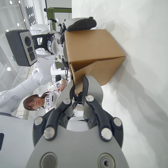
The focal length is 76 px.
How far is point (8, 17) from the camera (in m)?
3.860
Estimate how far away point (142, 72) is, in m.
0.090
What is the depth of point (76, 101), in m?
0.723
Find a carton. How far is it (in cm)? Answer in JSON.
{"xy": [93, 50], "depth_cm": 10.9}
